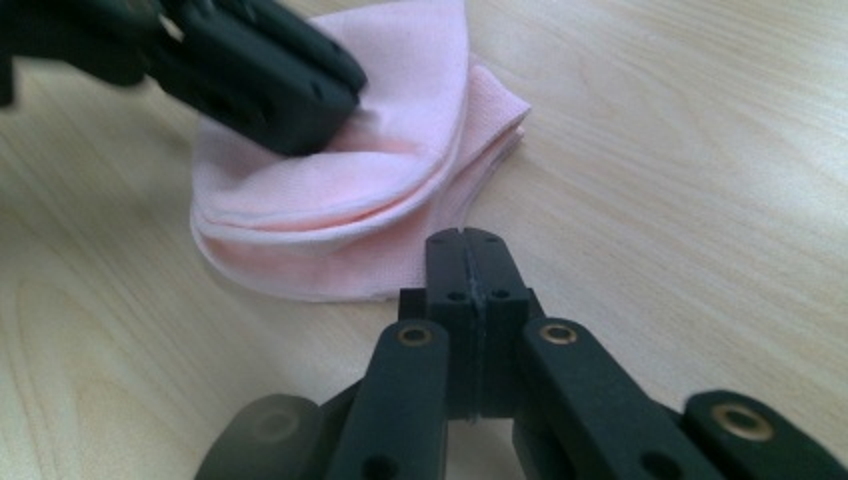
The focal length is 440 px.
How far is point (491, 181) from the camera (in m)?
0.131
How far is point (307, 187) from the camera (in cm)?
10.0
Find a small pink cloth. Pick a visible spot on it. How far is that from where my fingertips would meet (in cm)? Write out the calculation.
Where the fingertips would meet: at (457, 265), depth ≈ 11.2 cm
Small pink cloth: at (313, 225), depth ≈ 8.8 cm
Ahead = object depth - fingertip depth = 8.8 - 11.2 = -2.4 cm
Right of the fingertips ≈ -3.1 cm
Down from the fingertips ≈ -0.9 cm
Distance = √(ahead² + right² + down²) = √((-2.4)² + (-3.1)² + (-0.9)²) = 4.0 cm
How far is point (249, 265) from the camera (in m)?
0.116
